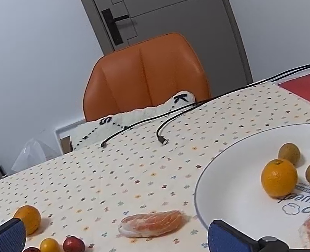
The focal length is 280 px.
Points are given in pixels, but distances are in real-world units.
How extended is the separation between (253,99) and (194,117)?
0.131 meters

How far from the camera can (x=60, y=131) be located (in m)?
1.842

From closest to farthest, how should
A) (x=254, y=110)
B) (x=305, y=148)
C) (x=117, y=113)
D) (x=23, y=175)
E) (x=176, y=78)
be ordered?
1. (x=305, y=148)
2. (x=254, y=110)
3. (x=23, y=175)
4. (x=176, y=78)
5. (x=117, y=113)

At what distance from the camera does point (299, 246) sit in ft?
0.671

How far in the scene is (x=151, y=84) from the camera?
1043 mm

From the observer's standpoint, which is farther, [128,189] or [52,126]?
[52,126]

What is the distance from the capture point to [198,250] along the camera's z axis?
0.820 ft

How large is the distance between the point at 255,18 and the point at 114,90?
3.200 ft

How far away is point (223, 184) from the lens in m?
0.298

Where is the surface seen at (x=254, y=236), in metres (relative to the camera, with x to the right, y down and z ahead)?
(0.094, 0.098, 0.236)

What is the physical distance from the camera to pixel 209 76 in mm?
1872

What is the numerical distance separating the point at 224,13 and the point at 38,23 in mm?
1202

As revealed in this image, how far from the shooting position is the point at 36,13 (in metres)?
1.624

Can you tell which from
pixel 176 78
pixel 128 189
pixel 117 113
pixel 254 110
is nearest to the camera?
pixel 128 189

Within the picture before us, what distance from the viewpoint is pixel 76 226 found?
349mm

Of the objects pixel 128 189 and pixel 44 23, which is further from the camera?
pixel 44 23

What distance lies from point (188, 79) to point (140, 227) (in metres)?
0.708

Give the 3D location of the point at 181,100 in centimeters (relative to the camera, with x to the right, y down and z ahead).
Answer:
(8.6, -8.2, 90.8)

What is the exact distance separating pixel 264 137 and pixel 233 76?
5.418ft

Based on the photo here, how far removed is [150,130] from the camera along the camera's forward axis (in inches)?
23.29

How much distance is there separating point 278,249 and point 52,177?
520mm

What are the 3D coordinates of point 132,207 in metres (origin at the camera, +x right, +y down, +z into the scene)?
(-0.028, 0.104, 0.354)

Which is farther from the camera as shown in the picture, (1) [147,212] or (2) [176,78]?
(2) [176,78]
